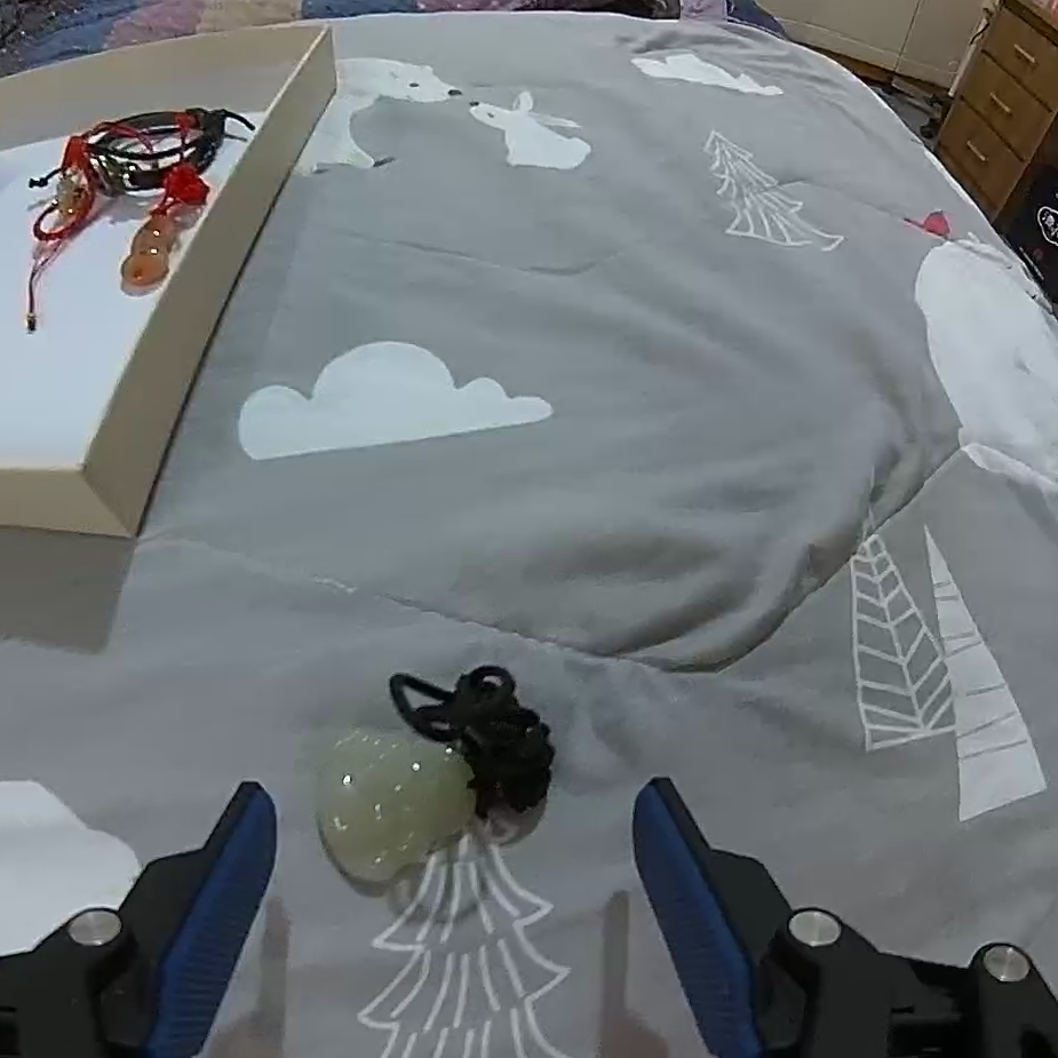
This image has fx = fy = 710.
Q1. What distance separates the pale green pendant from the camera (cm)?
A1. ~14.3 centimetres.

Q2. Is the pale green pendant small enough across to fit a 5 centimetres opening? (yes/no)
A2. Yes.

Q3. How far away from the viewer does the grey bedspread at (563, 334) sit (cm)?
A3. ~19.1 centimetres.

